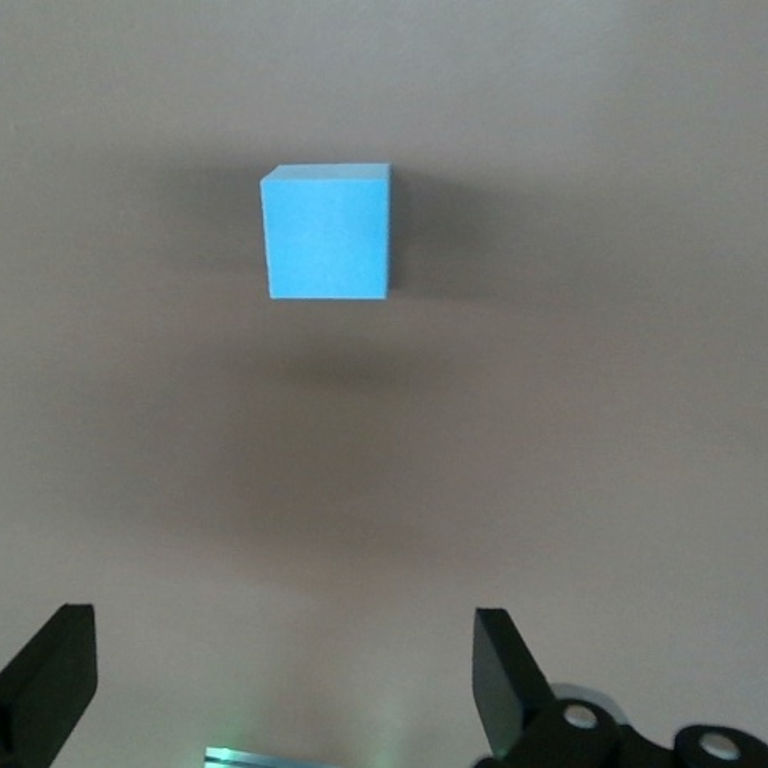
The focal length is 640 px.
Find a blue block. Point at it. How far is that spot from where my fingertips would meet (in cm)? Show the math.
Where the fingertips would meet: pixel (287, 620), depth ~ 16.4 cm
Blue block: pixel (325, 209), depth ~ 30.3 cm
Forward = object depth - fingertip depth = 30.3 - 16.4 = 13.9 cm
Right of the fingertips ~ 0.9 cm
Down from the fingertips ~ -14.2 cm
Total distance = sqrt(forward**2 + right**2 + down**2) = sqrt(13.9**2 + 0.9**2 + (-14.2)**2) = 19.9 cm
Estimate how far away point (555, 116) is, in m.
0.34
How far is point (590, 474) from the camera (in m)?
0.44
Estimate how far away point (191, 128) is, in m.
0.36
